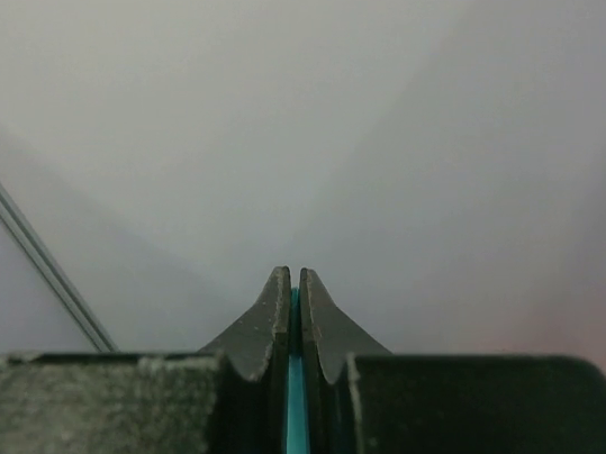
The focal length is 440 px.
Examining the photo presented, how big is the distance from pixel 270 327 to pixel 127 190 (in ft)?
2.312

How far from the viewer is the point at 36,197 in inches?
31.73

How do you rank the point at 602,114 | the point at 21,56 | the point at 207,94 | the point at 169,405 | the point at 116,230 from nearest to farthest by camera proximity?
the point at 169,405, the point at 602,114, the point at 207,94, the point at 21,56, the point at 116,230

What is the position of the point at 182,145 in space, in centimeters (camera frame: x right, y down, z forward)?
(-17.9, -12.1, 65.1)

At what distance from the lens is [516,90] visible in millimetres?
491

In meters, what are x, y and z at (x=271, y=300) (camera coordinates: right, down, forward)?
(-0.008, 0.019, 0.113)

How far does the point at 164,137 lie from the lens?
2.140 feet

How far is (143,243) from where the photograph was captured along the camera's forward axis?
0.793 meters

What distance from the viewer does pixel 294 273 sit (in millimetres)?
734

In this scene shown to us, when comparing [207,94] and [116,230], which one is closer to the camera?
[207,94]

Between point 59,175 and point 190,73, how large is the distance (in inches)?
13.55

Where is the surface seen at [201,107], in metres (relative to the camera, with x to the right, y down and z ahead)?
(-0.140, -0.166, 0.607)

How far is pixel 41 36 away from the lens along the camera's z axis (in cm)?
61.5

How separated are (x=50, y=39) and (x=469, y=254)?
67.0 cm

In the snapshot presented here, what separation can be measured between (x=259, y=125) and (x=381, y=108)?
167 mm

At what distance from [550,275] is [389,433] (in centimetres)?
67.2

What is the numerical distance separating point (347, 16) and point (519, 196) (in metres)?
0.307

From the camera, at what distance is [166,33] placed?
0.562 metres

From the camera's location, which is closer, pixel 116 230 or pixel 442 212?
pixel 442 212

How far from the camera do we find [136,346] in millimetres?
993

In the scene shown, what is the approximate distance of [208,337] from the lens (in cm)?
89.8

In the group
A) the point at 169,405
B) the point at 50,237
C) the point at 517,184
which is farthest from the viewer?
the point at 50,237

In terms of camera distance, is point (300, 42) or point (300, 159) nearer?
point (300, 42)
